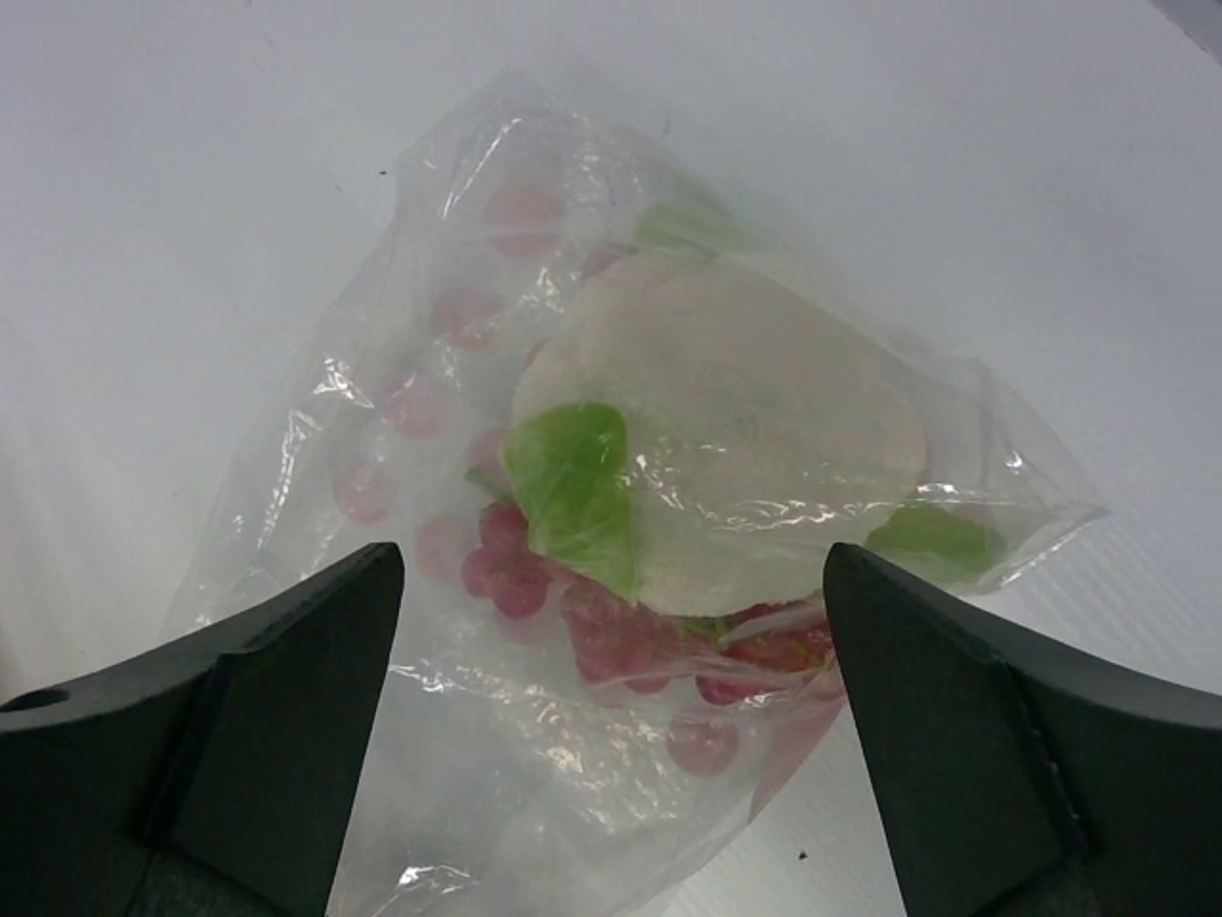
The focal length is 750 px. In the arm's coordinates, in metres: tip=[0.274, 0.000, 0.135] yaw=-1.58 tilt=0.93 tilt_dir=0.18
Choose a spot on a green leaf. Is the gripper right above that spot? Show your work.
Green leaf: pixel (566, 457)
Where the gripper would land: (647, 550)
Error right in the picture ≈ -0.018 m
Error up in the picture ≈ 0.023 m
Picture right, in the arm's axes = (cos(yaw), sin(yaw)) = (cos(-1.58), sin(-1.58)) = (-0.009, -1.000)
Picture up, in the arm's axes = (-sin(yaw), cos(yaw)) = (1.000, -0.009)
Move = error right × picture right + error up × picture up = -0.018 × (-0.009, -1.000) + 0.023 × (1.000, -0.009) = (0.023, 0.018) m
New position = tip + move = (0.274, 0.000) + (0.023, 0.018) = (0.297, 0.018) m
Distance to move = √(0.023² + 0.018²) = 0.029 m
Lined up (within 0.02 m)? 0.029 ≥ 0.02, so no
